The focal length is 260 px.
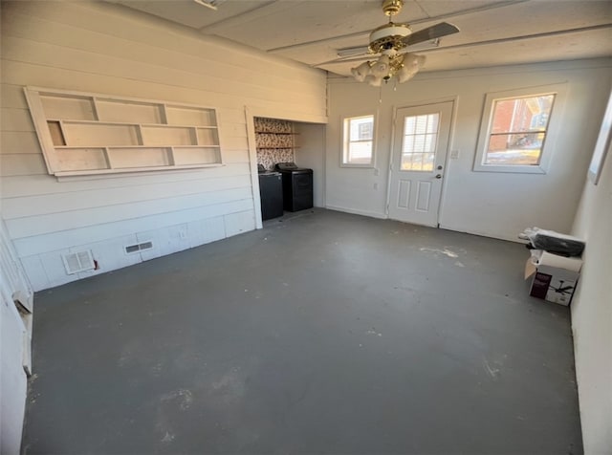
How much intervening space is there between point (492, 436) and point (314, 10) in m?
3.34

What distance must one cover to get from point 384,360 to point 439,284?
1324 millimetres

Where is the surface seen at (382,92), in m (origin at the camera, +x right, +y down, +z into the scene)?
(1.38, -2.43, 4.70)

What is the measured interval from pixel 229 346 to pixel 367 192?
4.18m

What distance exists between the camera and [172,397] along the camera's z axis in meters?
1.54

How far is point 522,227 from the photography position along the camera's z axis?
3.84 meters

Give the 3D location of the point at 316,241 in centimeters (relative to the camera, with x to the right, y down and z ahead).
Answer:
(15, 21, 402)

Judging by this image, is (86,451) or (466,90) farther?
(466,90)

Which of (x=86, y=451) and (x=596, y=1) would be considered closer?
(x=86, y=451)

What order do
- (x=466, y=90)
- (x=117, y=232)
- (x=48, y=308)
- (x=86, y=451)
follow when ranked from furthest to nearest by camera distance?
(x=466, y=90) > (x=117, y=232) > (x=48, y=308) > (x=86, y=451)

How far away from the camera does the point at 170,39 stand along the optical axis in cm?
309

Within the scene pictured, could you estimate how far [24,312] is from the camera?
224cm

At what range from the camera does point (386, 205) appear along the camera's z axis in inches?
202

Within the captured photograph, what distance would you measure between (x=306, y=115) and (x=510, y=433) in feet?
16.3

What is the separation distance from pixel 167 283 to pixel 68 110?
199cm

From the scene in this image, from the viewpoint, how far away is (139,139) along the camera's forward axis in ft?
9.98

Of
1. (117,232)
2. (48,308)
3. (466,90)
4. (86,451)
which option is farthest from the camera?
(466,90)

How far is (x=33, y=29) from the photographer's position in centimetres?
234

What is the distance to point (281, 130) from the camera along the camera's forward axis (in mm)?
5895

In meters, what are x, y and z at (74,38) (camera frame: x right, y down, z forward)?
(-2.22, -1.81, 2.51)

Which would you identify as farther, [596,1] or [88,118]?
[88,118]

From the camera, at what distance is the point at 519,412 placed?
141 cm

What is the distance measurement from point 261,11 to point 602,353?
345cm
